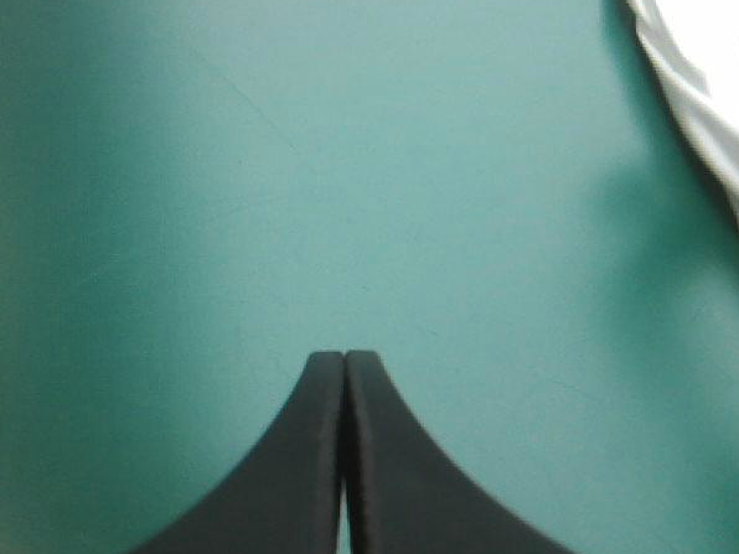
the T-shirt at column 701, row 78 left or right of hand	Right
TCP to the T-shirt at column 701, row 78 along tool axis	36 centimeters
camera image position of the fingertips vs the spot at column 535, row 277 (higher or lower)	Lower
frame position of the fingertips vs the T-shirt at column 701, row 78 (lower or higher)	Lower
